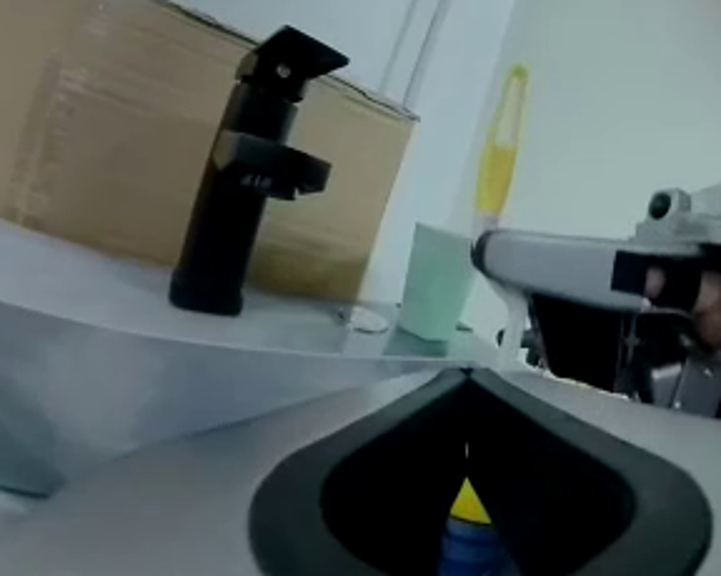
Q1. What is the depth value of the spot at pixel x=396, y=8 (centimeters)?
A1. 34.1 cm

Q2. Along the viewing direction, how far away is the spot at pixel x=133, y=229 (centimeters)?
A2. 30.9 cm

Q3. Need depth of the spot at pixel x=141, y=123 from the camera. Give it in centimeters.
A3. 28.2 cm

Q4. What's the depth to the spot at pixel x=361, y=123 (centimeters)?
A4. 34.8 cm

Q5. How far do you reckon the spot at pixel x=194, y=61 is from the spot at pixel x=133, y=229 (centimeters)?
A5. 14.5 cm

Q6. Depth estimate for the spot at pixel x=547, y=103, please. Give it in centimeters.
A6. 71.5 cm

